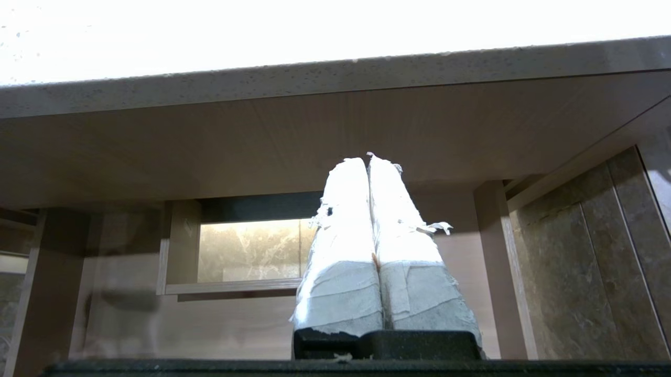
- What's the depth of pixel 97,117 in this frame?
- ~30.1 centimetres
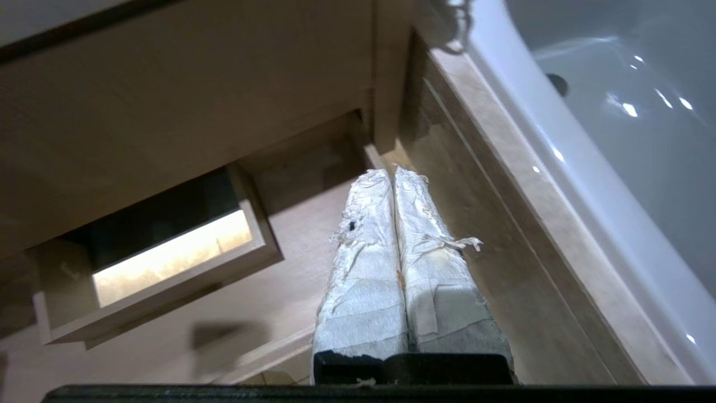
- What's the depth of pixel 216,242 in this frame?
- ~81.1 centimetres
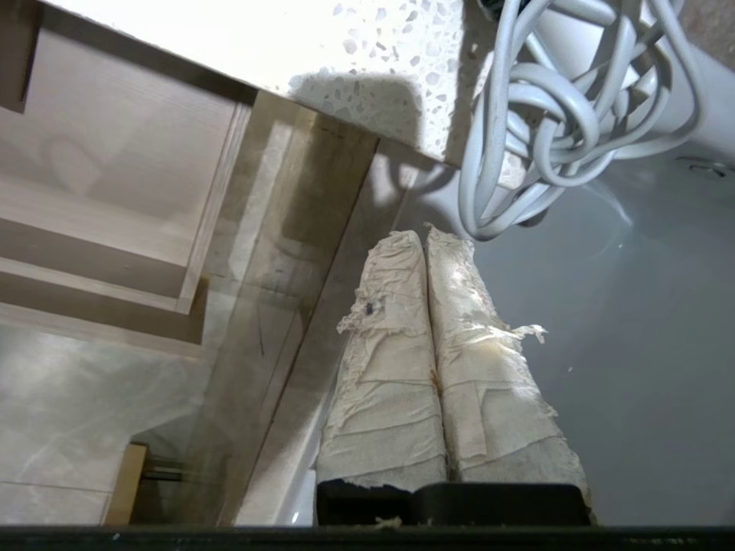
- What's the depth of pixel 151,71 in this frame?
- ~64.5 centimetres
